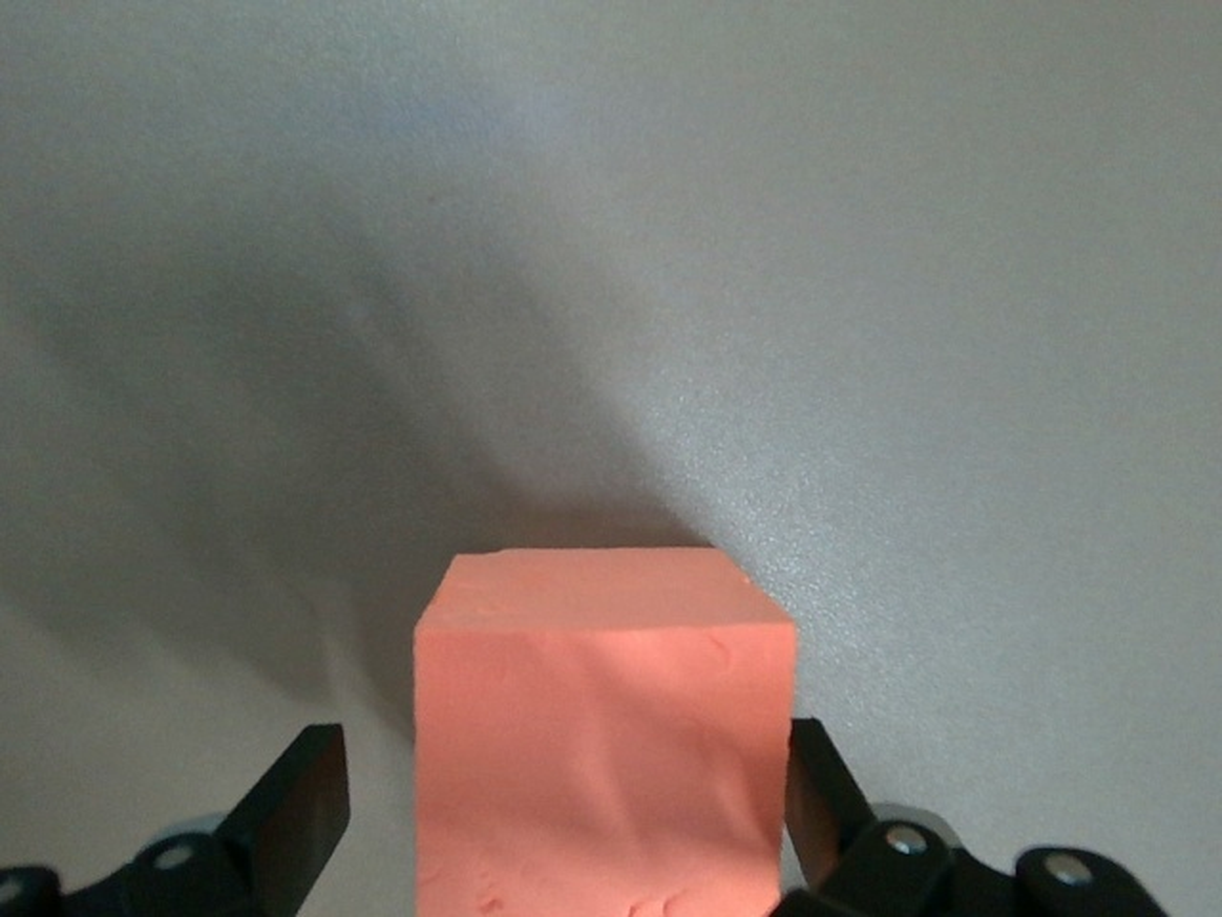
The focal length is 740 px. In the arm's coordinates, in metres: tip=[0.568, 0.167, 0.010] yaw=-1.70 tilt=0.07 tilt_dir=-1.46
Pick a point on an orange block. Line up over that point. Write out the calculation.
Orange block: pixel (604, 692)
Spot straight below the gripper: (566, 730)
Error right in the picture ≈ 0.006 m
Error up in the picture ≈ 0.029 m
Picture right, in the arm's axes = (cos(yaw), sin(yaw)) = (cos(-1.70), sin(-1.70)) = (-0.129, -0.992)
Picture up, in the arm's axes = (-sin(yaw), cos(yaw)) = (0.992, -0.129)
Move = error right × picture right + error up × picture up = 0.006 × (-0.129, -0.992) + 0.029 × (0.992, -0.129) = (0.028, -0.010) m
New position = tip + move = (0.568, 0.167) + (0.028, -0.010) = (0.596, 0.157) m
Length of the move = √(0.028² + (-0.010)²) = 0.030 m
Lined up already (within 0.02 m)? 0.030 ≥ 0.02, so no
